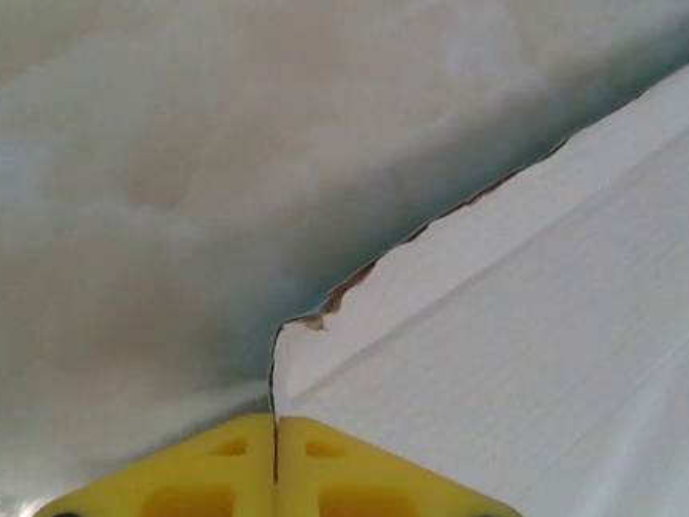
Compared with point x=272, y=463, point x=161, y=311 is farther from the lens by 1.2 inches.
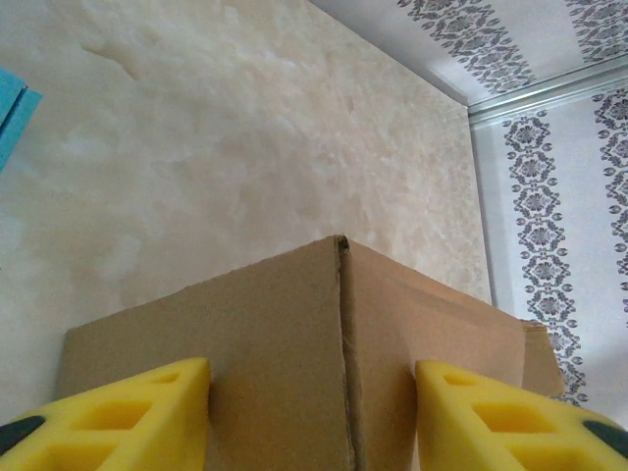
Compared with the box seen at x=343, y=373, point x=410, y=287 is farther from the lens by 1.2 inches.
